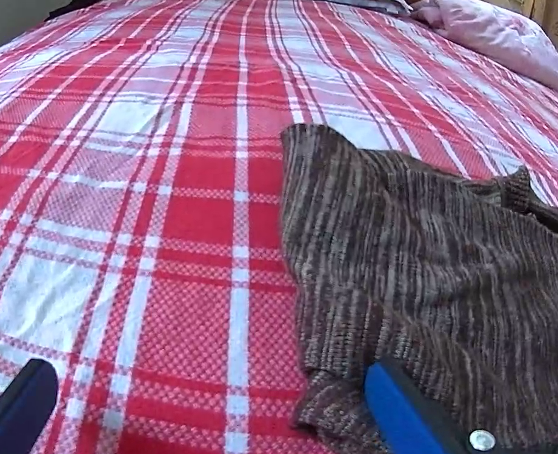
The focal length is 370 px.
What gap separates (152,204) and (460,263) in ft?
0.52

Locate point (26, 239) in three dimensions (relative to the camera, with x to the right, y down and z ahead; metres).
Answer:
(-0.122, 0.004, 0.151)

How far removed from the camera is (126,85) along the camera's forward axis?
29.9 centimetres

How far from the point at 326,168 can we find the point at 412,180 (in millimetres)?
52

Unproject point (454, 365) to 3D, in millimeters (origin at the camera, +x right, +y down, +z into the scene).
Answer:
(67, 48, 119)

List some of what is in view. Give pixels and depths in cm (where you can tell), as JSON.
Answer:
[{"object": "red-and-white plaid bedspread", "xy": [111, 219], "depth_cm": 17.2}, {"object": "pink pillow", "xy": [505, 31]}, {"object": "small brown knitted garment", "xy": [462, 280], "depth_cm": 15.0}]

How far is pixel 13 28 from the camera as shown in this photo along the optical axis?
1.23m

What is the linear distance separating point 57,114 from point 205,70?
0.509 ft

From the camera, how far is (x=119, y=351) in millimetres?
122

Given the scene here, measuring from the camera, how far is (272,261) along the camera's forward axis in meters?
0.17

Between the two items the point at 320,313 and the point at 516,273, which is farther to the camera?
the point at 516,273

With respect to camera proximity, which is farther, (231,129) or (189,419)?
(231,129)

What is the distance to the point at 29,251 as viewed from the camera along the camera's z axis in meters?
0.15

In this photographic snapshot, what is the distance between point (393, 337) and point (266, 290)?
58 millimetres

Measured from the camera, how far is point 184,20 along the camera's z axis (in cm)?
56.7

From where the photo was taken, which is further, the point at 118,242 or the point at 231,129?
the point at 231,129

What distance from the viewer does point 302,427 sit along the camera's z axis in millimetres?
113

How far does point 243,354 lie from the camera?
132 millimetres
